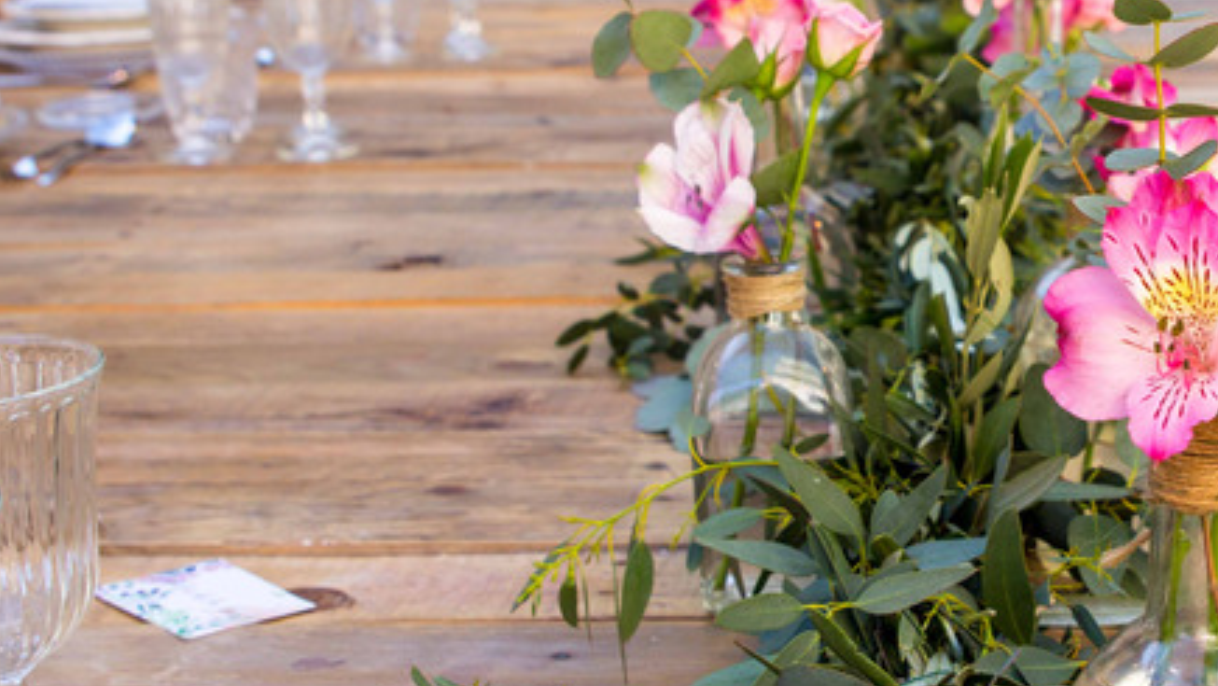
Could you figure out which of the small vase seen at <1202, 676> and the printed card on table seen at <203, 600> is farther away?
The printed card on table.
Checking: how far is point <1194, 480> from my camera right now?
3.6 ft.
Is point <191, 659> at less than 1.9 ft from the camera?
No.
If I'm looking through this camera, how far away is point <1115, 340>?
3.6 ft.
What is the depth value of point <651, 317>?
5.8 ft.
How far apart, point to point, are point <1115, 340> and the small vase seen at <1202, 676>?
0.4 ft.
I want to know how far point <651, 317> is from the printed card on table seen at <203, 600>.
1.3 ft.
